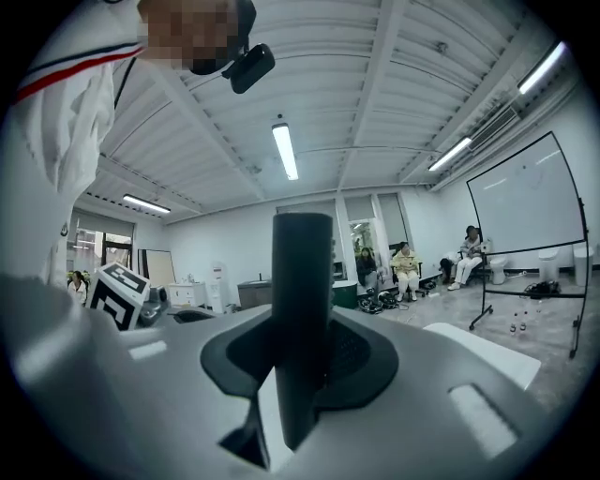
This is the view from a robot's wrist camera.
Question: i need the depth for pixel (x=401, y=219)
Give it in feet.
Answer: 10.9 ft or so.

Question: How far away does pixel (x=365, y=234) sit from the point where this was shot (feet)?
Answer: I'd say 11.3 ft.

Question: Give the depth of pixel (x=371, y=345) relative to the camera. Give it in feet.
Answer: Estimated at 0.2 ft.

Question: Is pixel (x=308, y=155) nearer the camera than pixel (x=348, y=207), or is it the reverse?
Answer: Pixel (x=308, y=155), by the look of it.

Question: Which would the camera see as farther away: pixel (x=424, y=155) or pixel (x=273, y=207)?
Answer: That would be pixel (x=273, y=207).

